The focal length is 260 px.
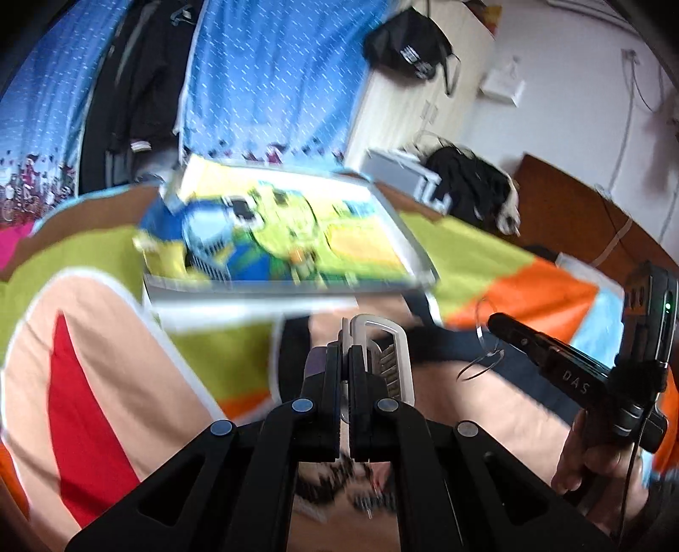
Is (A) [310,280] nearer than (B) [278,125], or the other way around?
(A) [310,280]

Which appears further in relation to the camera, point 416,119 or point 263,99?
point 416,119

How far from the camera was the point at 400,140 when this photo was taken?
1075 mm

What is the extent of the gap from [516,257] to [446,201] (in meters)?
0.424

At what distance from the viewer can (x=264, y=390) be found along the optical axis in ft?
0.712

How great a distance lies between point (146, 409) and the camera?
153mm

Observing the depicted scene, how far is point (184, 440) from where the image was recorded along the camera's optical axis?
15.8cm

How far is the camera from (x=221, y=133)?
2.353 ft

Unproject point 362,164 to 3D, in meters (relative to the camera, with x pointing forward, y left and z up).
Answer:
(1.088, -0.097, 0.552)

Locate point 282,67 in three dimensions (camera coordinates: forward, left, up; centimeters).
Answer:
(65.1, 20.3, 76.2)

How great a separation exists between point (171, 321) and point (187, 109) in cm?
80.0

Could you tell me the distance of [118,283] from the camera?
18.1 cm

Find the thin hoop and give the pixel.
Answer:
(484, 357)

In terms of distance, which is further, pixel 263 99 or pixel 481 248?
pixel 263 99

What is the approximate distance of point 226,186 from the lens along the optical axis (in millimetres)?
344

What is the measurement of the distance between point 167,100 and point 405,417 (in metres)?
1.048

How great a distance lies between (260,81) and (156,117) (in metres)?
0.392

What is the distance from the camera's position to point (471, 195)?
2.686 feet

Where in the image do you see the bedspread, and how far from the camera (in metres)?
(509, 263), 0.483 metres

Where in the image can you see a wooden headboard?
(573, 212)
